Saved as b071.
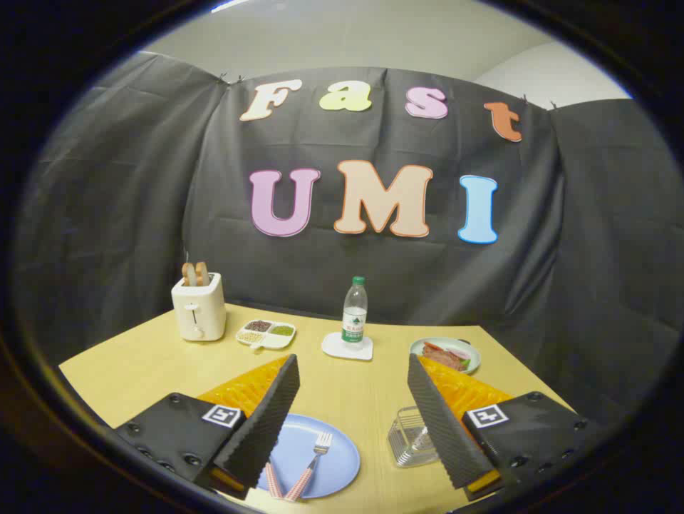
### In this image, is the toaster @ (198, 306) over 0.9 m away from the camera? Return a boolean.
false

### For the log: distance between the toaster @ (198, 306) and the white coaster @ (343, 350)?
0.419 m

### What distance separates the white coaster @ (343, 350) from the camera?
0.606 m

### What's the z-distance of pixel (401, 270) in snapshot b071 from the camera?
0.857 m

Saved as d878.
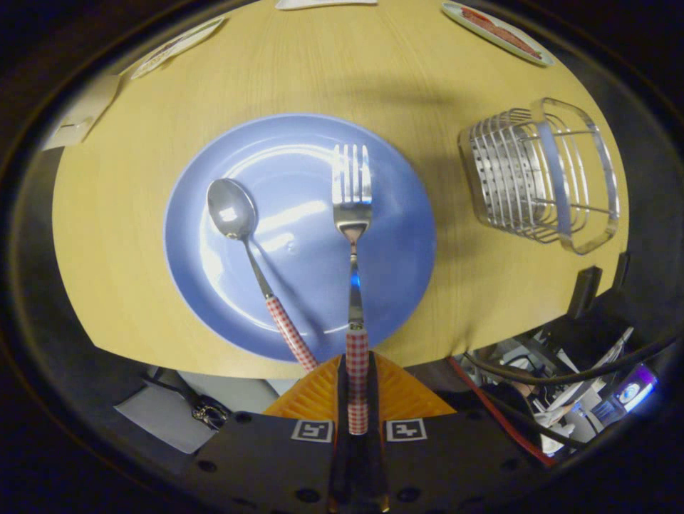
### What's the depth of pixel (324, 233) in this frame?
0.173 m

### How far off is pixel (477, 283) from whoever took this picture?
0.193 m

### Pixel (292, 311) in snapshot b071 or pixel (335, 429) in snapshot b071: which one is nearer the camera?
pixel (335, 429) in snapshot b071

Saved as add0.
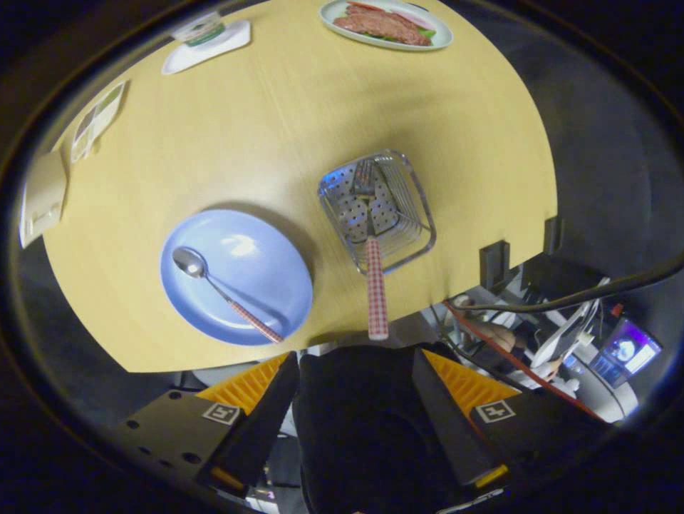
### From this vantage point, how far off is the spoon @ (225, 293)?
0.294 m

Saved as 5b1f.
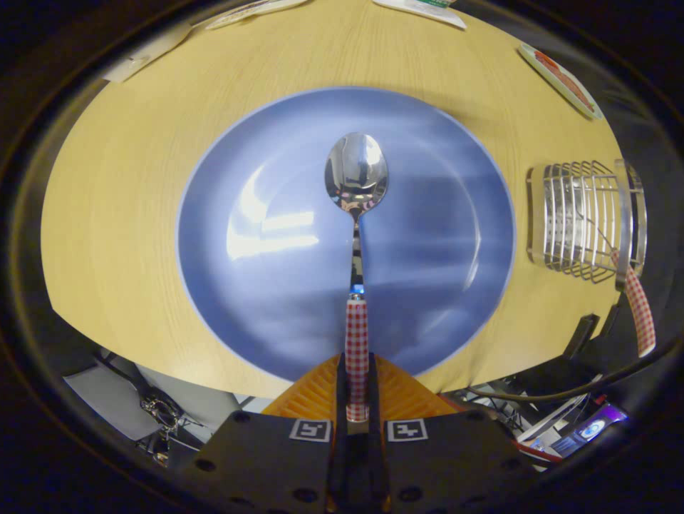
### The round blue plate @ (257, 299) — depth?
0.147 m

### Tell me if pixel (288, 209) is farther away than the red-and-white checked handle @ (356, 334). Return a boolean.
true

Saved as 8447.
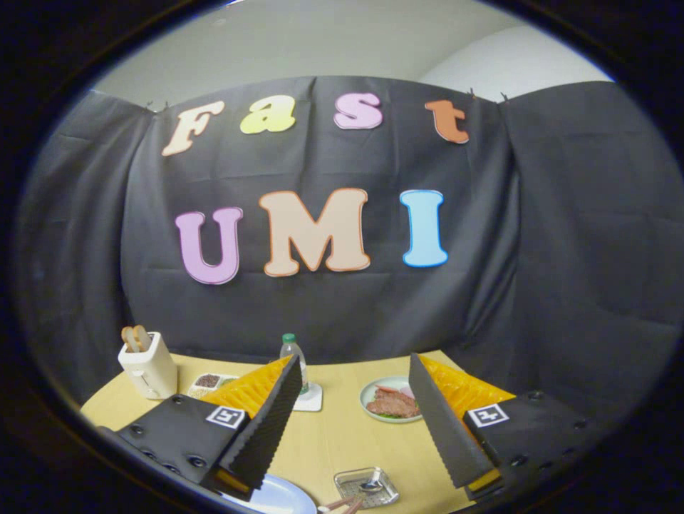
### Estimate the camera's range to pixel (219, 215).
0.740 m

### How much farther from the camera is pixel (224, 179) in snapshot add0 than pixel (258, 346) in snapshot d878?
0.070 m

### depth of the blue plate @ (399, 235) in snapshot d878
0.171 m

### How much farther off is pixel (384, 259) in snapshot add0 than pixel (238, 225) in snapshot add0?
0.052 m

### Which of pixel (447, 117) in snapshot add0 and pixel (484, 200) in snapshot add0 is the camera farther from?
pixel (484, 200) in snapshot add0

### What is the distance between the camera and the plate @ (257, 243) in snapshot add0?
0.273 m

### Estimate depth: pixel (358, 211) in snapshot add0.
0.280 m

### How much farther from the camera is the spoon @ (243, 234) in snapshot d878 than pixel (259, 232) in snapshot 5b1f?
0.025 m

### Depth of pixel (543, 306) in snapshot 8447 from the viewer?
0.694 m

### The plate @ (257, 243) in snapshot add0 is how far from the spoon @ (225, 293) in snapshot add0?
0.098 m

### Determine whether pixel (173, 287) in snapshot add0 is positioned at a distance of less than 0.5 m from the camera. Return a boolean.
true

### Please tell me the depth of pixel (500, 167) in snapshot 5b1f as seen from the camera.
0.149 m

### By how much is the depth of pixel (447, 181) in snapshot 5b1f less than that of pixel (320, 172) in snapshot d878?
0.025 m

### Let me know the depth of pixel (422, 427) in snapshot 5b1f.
0.051 m

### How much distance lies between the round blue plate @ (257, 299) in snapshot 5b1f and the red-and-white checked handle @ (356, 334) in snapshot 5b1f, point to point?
0.072 m

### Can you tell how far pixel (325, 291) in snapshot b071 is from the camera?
0.884 m

